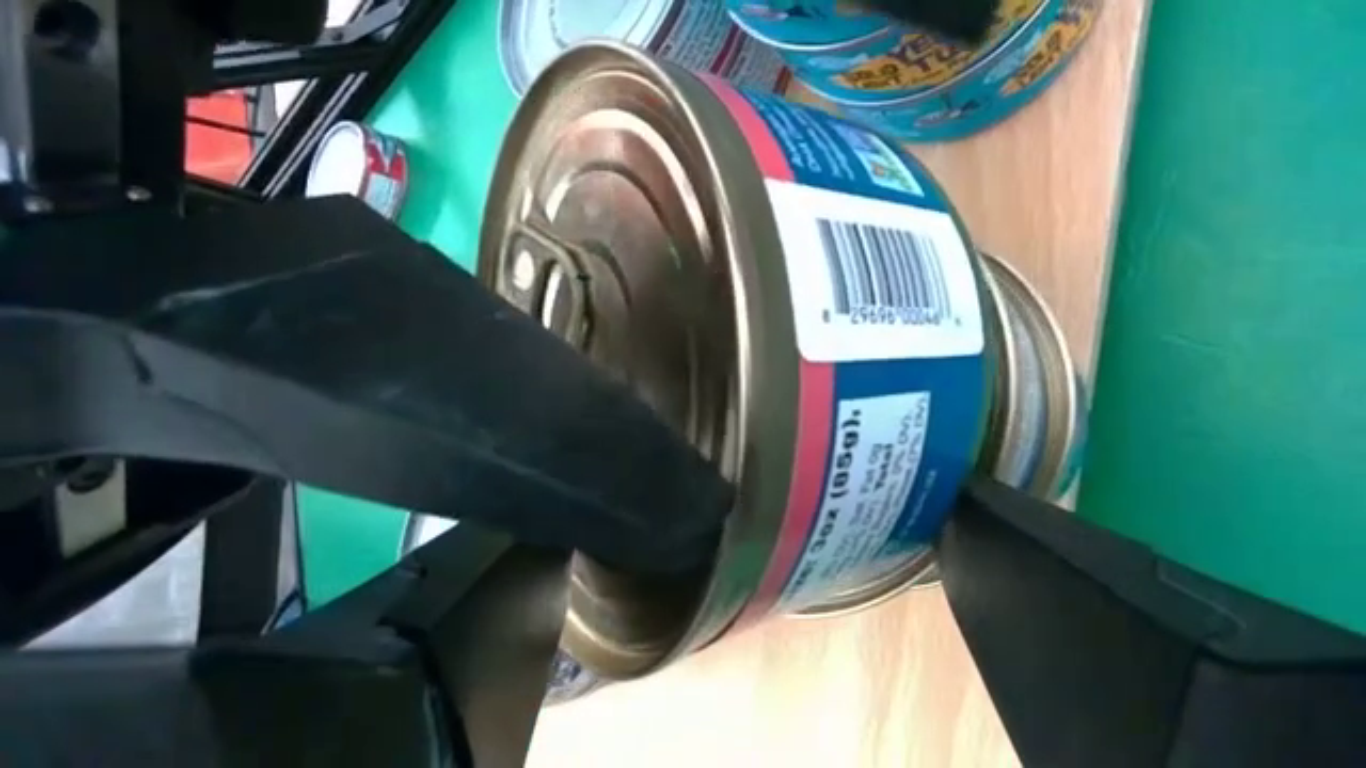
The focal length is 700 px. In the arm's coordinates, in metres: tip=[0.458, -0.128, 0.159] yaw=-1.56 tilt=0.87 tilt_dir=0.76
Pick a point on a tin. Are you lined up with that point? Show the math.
Tin: pixel (854, 321)
Spot straight below the gripper: (748, 504)
Error right in the image ~ 0.029 m
Error up in the image ~ 0.019 m
Image right, in the arm's axes = (cos(yaw), sin(yaw)) = (cos(-1.56), sin(-1.56)) = (0.011, -1.000)
Image up, in the arm's axes = (-sin(yaw), cos(yaw)) = (1.000, 0.011)
Move = error right * image right + error up * image up = 0.029 * (0.011, -1.000) + 0.019 * (1.000, 0.011) = (0.019, -0.029) m
New position = tip + move = (0.458, -0.128) + (0.019, -0.029) = (0.477, -0.157) m
Length of the move = sqrt(0.019**2 + (-0.029)**2) = 0.035 m
Lined up (within 0.02 m)? 0.035 >= 0.02, so no
